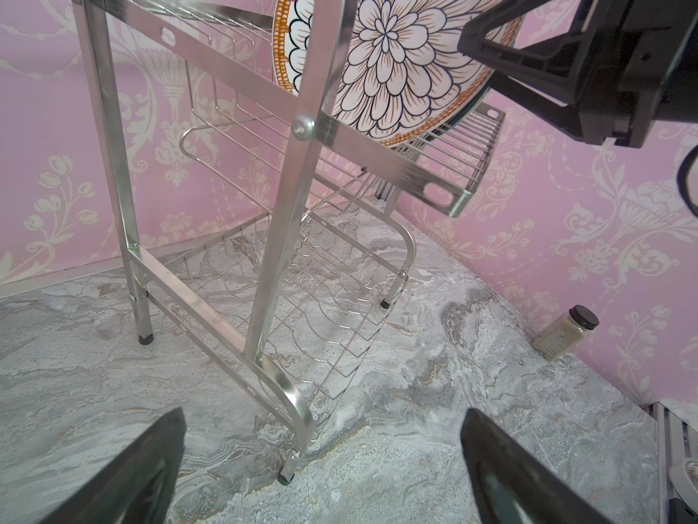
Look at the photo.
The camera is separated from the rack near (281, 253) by 6.5 in.
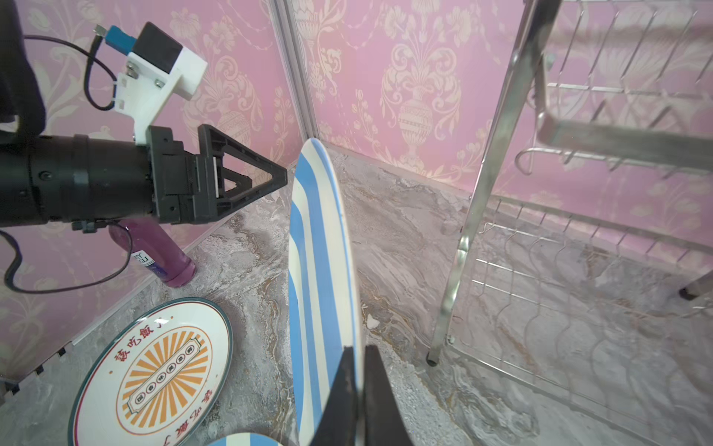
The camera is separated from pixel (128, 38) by 7.6 in.
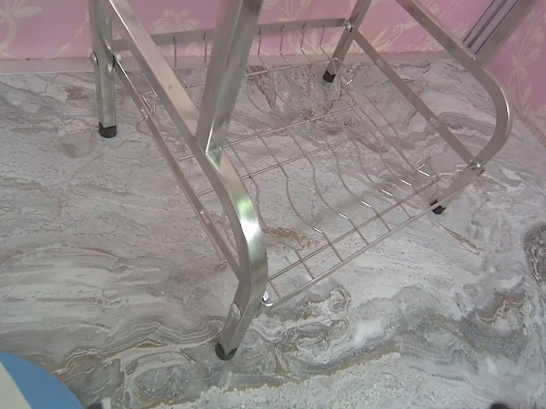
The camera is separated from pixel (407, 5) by 16.7 in.
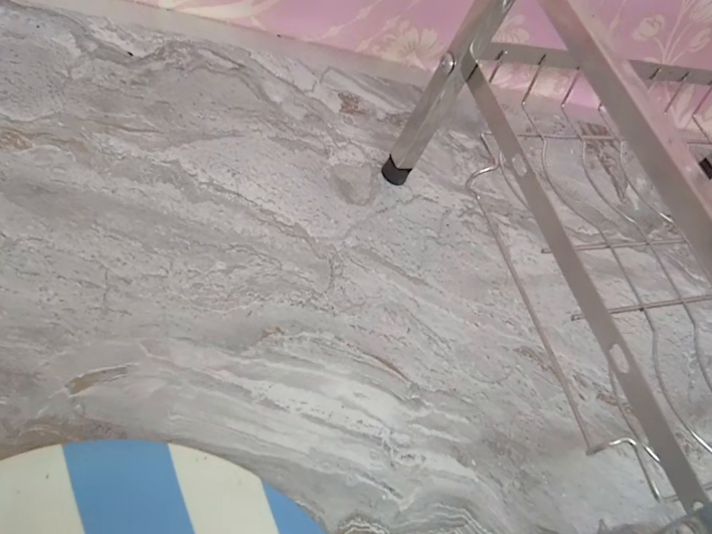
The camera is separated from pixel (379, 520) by 11.3 in.
